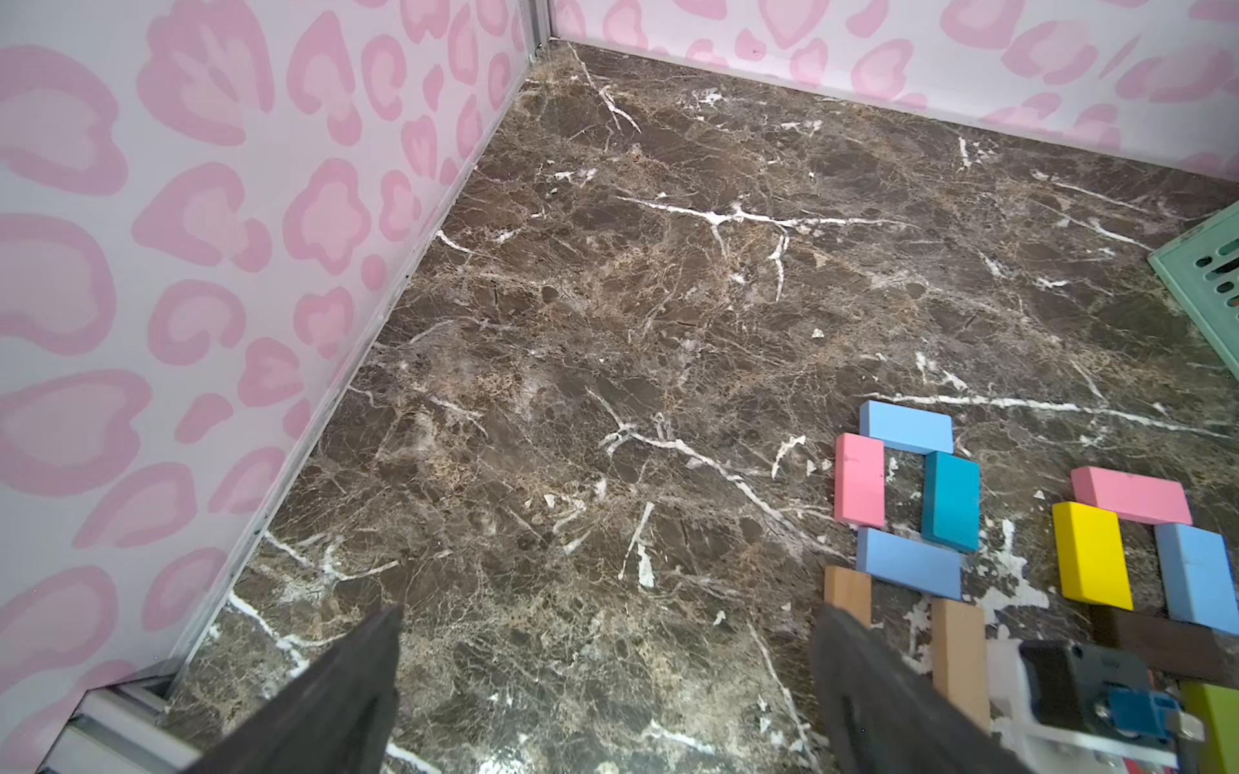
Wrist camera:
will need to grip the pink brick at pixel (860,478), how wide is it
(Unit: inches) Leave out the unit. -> 1.4
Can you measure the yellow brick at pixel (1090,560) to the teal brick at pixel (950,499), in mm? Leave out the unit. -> 89
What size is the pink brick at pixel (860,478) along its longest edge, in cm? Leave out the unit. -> 6.2
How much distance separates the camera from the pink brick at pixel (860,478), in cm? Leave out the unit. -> 31.4
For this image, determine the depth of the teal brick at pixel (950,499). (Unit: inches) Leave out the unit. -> 12.1
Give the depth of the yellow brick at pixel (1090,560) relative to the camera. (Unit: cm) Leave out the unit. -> 29.0
